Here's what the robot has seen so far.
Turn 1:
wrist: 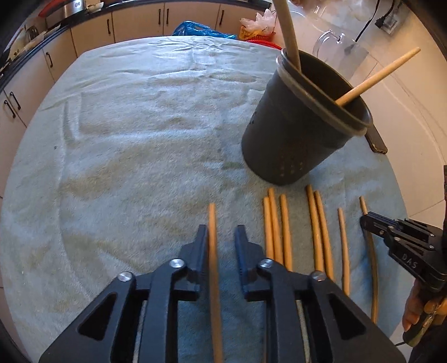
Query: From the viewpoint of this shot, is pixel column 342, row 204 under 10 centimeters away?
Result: no
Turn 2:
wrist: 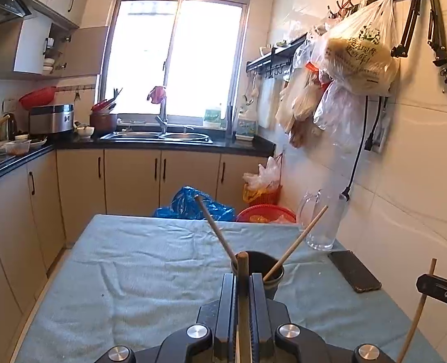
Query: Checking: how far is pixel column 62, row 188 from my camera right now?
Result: 147.9 centimeters
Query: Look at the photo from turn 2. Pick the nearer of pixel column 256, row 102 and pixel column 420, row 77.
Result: pixel column 420, row 77
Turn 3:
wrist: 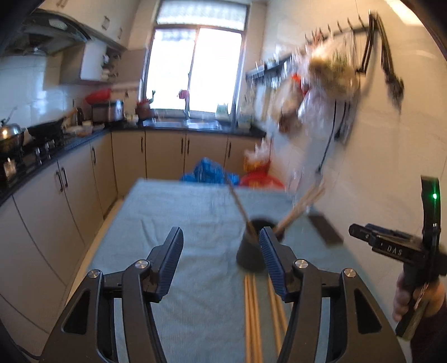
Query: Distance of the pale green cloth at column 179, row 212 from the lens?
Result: 49.6 centimeters
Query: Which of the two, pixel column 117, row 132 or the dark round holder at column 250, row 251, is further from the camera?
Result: pixel column 117, row 132
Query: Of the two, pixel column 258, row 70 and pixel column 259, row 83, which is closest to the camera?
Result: pixel column 258, row 70
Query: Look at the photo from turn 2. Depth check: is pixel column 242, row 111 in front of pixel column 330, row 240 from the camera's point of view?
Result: no
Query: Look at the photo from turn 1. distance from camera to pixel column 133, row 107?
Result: 16.6 centimeters
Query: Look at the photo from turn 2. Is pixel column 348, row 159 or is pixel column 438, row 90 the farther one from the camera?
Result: pixel column 348, row 159
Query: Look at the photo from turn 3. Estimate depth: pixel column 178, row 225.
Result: 45.8 centimeters
